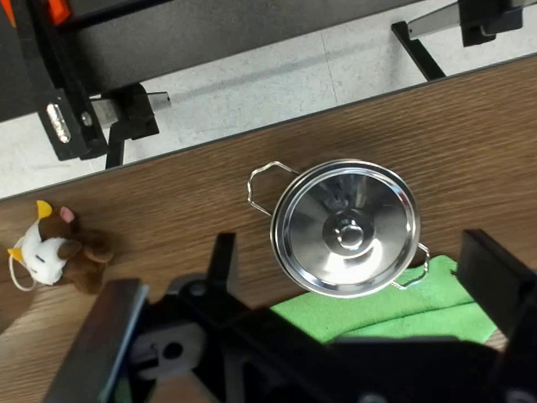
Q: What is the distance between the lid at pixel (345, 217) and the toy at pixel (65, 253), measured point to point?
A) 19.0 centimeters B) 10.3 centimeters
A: A)
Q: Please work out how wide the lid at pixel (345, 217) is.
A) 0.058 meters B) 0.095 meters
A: B)
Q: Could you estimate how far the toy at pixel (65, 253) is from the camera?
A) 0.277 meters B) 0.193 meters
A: A)
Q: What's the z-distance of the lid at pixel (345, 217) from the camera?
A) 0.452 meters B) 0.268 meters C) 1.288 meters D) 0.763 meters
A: B)
